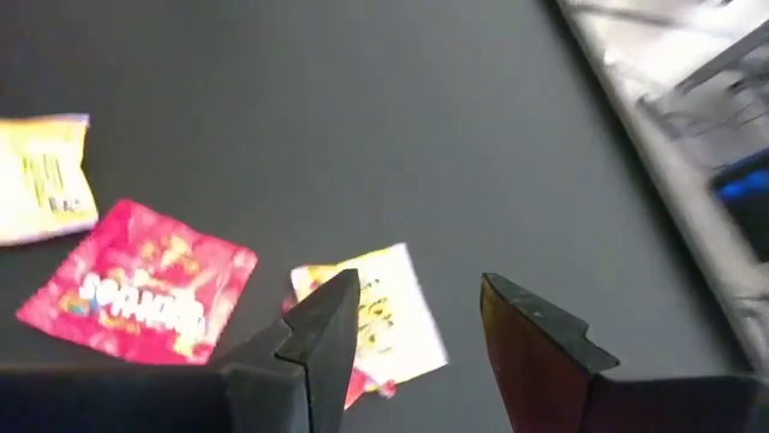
Looking at this frame, how far are the fingertips from the yellow Sour Patch packet at column 49, row 205?
20.4 centimetres
In this image, how far are the gripper's fingertips from the red packet at column 137, row 298?
16.5 centimetres
